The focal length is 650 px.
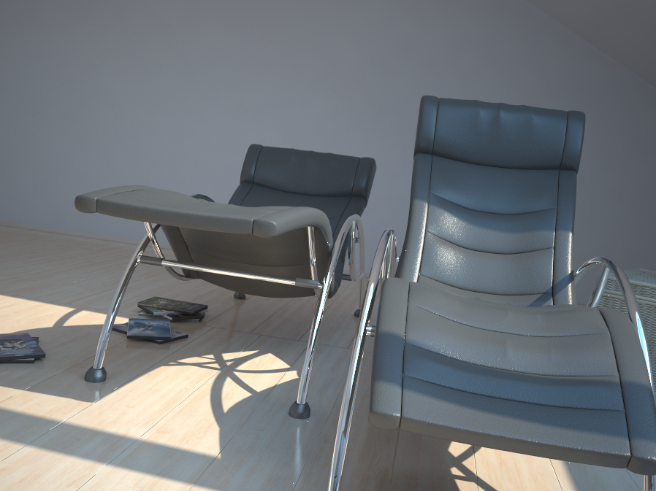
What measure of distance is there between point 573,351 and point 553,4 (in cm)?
386

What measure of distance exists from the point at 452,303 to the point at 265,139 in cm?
393

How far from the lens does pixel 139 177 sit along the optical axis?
226 inches

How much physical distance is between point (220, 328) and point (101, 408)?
1185 mm

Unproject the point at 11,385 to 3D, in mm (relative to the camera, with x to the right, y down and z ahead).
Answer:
(-1074, 476, 2216)

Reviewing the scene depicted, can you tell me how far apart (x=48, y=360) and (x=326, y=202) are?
5.29 feet

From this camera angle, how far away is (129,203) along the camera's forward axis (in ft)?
6.27

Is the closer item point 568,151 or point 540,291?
point 540,291

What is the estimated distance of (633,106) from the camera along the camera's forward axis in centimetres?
498

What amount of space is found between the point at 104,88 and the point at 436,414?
5121mm

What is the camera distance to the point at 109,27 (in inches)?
222

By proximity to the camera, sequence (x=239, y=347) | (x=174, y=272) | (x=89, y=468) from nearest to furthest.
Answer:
(x=89, y=468) < (x=174, y=272) < (x=239, y=347)

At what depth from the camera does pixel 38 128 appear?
19.2 ft

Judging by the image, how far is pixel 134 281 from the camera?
13.7 ft

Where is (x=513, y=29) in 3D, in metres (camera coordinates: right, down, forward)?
(1.46, -1.70, 5.08)

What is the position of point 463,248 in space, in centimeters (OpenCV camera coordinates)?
(56, 1, 267)

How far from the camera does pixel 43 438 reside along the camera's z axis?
185cm

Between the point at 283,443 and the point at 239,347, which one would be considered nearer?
the point at 283,443

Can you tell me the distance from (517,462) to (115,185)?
4.64 meters

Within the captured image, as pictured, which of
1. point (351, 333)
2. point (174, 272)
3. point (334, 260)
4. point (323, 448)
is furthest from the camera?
point (351, 333)

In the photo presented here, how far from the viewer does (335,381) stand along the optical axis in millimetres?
2644

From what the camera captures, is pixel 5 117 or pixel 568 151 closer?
pixel 568 151

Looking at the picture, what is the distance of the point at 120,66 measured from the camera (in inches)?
223
